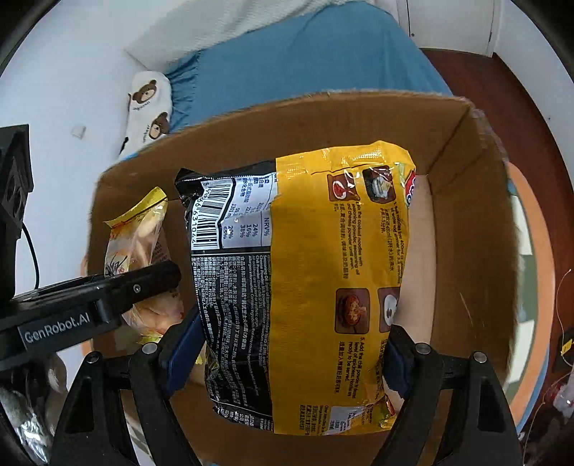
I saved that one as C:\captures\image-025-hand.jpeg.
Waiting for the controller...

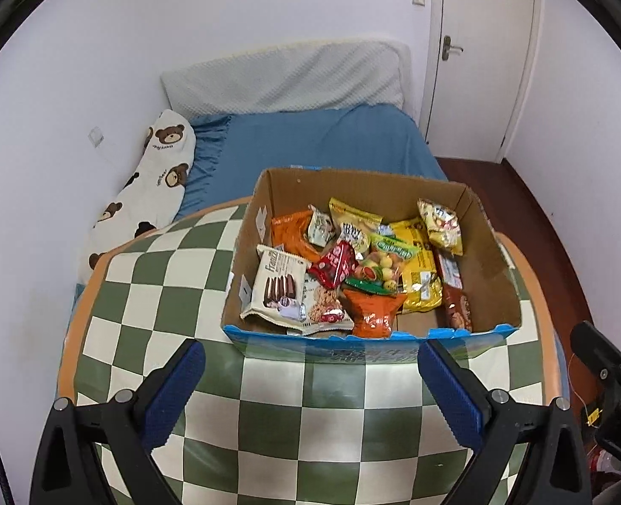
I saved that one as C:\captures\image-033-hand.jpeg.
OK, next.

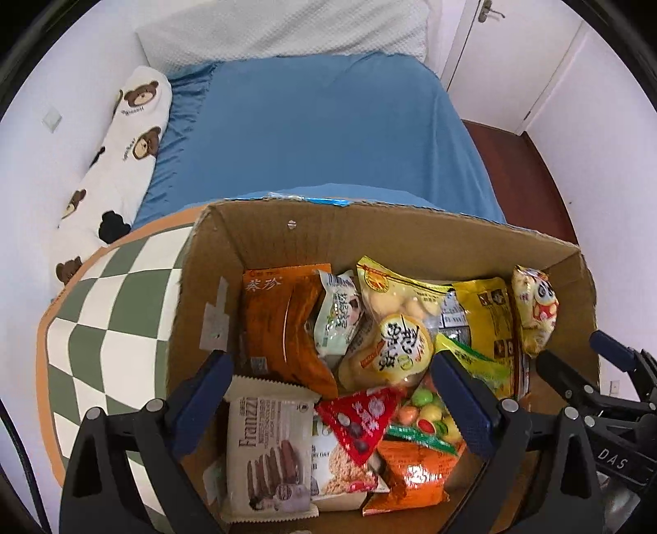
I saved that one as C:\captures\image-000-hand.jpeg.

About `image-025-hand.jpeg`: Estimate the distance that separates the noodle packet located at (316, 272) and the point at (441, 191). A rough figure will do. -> 16cm
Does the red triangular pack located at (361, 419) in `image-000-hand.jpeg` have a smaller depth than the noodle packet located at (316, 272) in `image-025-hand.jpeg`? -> no
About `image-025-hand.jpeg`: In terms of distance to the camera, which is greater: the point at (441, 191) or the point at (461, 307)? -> the point at (441, 191)
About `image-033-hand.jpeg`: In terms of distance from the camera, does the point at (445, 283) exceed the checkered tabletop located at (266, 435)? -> yes
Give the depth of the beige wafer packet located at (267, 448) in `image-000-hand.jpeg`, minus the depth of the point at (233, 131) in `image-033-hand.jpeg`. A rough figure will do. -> -114cm
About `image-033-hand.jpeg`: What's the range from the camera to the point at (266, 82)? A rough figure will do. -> 127cm
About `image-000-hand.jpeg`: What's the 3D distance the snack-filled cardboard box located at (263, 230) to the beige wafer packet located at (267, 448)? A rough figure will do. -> 14cm
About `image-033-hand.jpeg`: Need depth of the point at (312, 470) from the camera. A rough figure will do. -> 24cm
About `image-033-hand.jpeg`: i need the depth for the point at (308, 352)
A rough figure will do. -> 26cm
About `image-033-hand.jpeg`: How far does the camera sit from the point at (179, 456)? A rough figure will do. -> 24cm
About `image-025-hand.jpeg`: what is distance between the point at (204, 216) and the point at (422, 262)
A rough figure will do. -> 18cm
